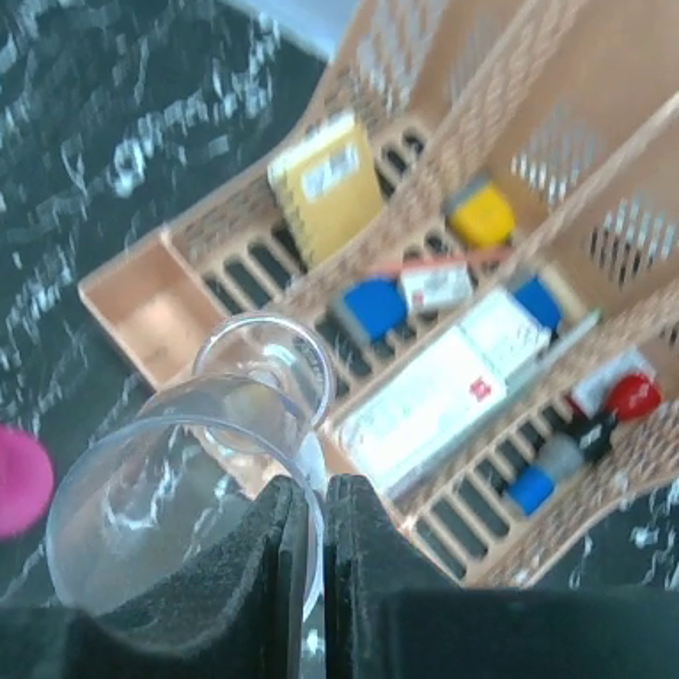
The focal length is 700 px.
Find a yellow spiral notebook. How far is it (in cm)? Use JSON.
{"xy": [323, 179], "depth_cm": 48.9}
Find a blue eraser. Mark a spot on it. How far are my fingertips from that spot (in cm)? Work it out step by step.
Where the fingertips would meet: pixel (316, 487), depth ~ 14.9 cm
Blue eraser: pixel (532, 295), depth ~ 54.5 cm
Forward = object depth - fingertip depth = 54.5 - 14.9 = 39.6 cm
Right of the fingertips ~ 14.8 cm
Down from the fingertips ~ -10.6 cm
Straight-line distance = sqrt(forward**2 + right**2 + down**2) = sqrt(39.6**2 + 14.8**2 + (-10.6)**2) = 43.6 cm
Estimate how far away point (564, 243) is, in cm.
54.5
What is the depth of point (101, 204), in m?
0.530
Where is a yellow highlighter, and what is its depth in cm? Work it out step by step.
Pixel: (481, 215)
Edge pixels: (459, 237), (504, 196)
Size in pixels = sqrt((504 - 459)**2 + (237 - 196)**2) = 61 px
Actual size ~ 4.9 cm
Depth = focal length * actual size / size in pixels = 700 * 4.9 / 61 = 56.2 cm
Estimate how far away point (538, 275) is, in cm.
56.1
